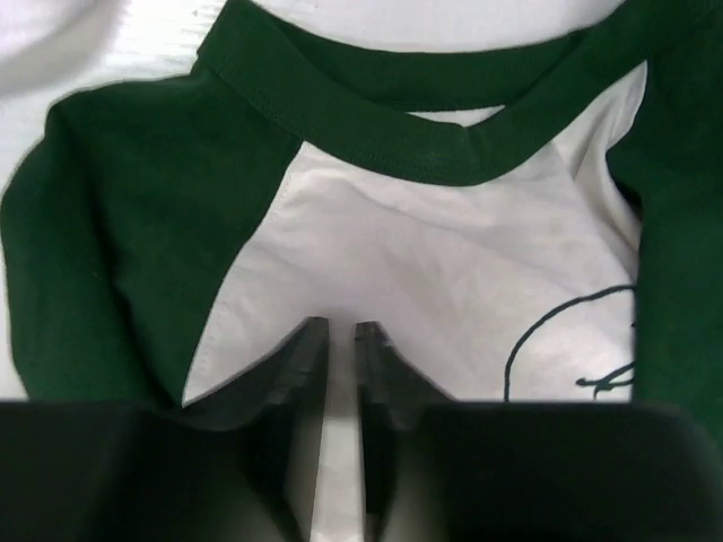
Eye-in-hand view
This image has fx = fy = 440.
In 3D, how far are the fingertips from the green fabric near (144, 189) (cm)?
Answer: About 9.1 cm from the green fabric near (144, 189).
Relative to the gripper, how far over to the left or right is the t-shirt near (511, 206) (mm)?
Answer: 68 mm right, approximately.
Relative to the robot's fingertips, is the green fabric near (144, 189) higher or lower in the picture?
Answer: In the picture, the green fabric near (144, 189) appears higher than the robot's fingertips.
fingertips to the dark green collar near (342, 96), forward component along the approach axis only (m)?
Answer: Roughly 0.079 m.
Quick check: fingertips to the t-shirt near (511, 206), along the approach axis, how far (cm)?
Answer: 5.4 cm or so.
